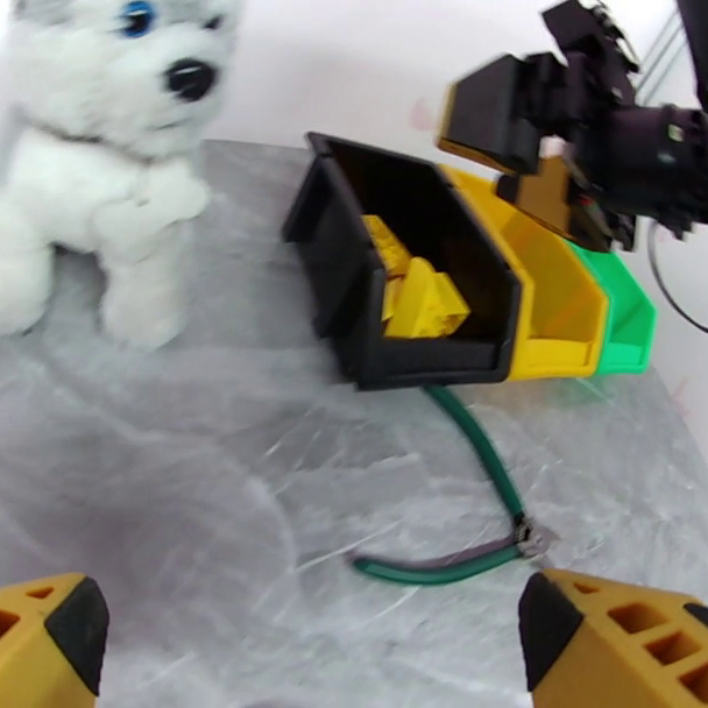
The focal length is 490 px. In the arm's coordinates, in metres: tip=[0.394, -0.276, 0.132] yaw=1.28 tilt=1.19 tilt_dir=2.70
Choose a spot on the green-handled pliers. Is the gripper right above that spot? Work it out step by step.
Green-handled pliers: pixel (503, 479)
Spot straight below the gripper: (215, 649)
Error right in the picture ~ 0.170 m
Error up in the picture ~ 0.106 m
Picture right, in the arm's axes = (cos(yaw), sin(yaw)) = (cos(1.28), sin(1.28)) = (0.287, 0.958)
Picture up, in the arm's axes = (-sin(yaw), cos(yaw)) = (-0.958, 0.287)
Move = error right * picture right + error up * picture up = 0.170 * (0.287, 0.958) + 0.106 * (-0.958, 0.287) = (-0.053, 0.193) m
New position = tip + move = (0.394, -0.276) + (-0.053, 0.193) = (0.341, -0.083) m
Distance to move = sqrt((-0.053)**2 + 0.193**2) = 0.200 m
Lined up (within 0.02 m)? 0.200 >= 0.02, so no
